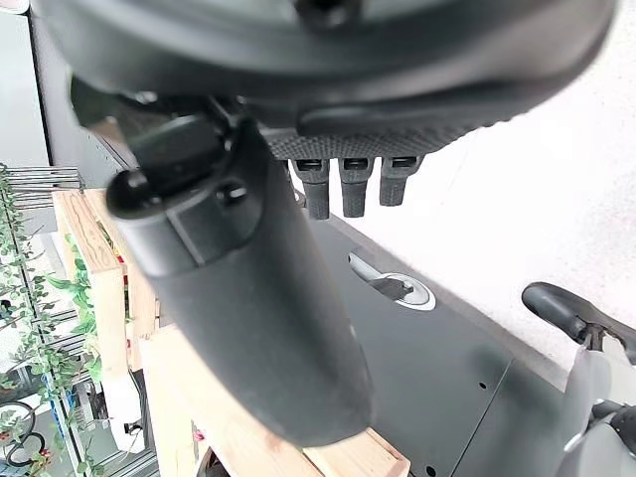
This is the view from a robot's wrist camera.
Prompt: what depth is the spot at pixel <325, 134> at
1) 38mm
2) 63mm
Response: 2) 63mm

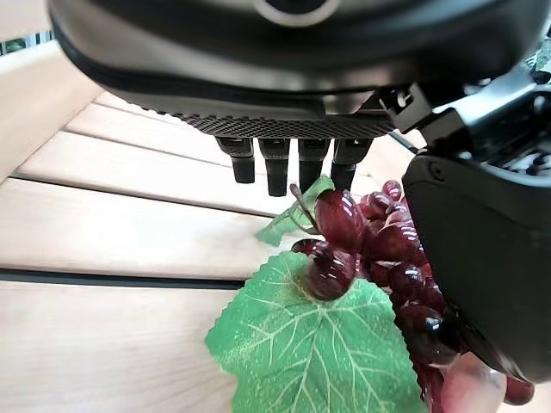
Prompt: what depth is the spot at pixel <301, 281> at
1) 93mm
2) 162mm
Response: 1) 93mm

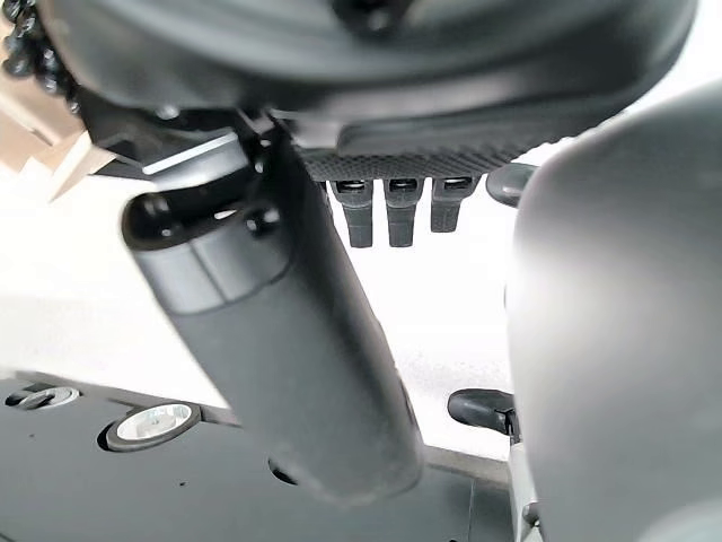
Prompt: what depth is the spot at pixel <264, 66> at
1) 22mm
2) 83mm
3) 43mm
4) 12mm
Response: 3) 43mm

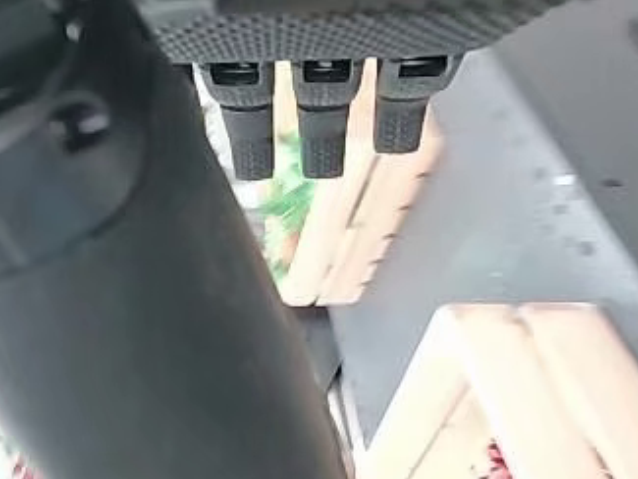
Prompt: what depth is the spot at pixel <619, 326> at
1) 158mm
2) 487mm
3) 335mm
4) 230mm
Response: 2) 487mm

